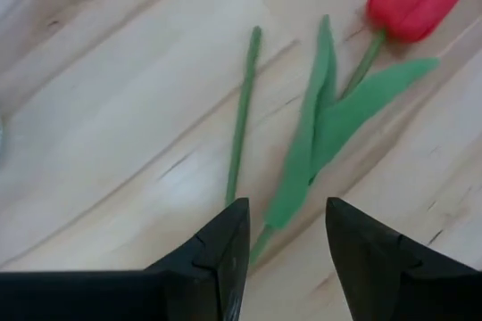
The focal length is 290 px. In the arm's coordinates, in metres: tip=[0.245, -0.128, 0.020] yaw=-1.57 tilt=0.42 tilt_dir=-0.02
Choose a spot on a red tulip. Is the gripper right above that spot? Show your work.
Red tulip: at (409, 17)
Where the gripper would land: (282, 204)
Error right in the picture ≈ 0.056 m
Error up in the picture ≈ 0.085 m
Picture right, in the arm's axes = (cos(yaw), sin(yaw)) = (cos(-1.57), sin(-1.57)) = (0.001, -1.000)
Picture up, in the arm's axes = (-sin(yaw), cos(yaw)) = (1.000, 0.001)
Move = error right · picture right + error up · picture up = 0.056 · (0.001, -1.000) + 0.085 · (1.000, 0.001) = (0.085, -0.056) m
Target = tip + move = (0.245, -0.128) + (0.085, -0.056) = (0.330, -0.184) m
Length of the move = √(0.085² + (-0.056)²) = 0.102 m
Lined up (within 0.02 m)? 0.102 ≥ 0.02, so no
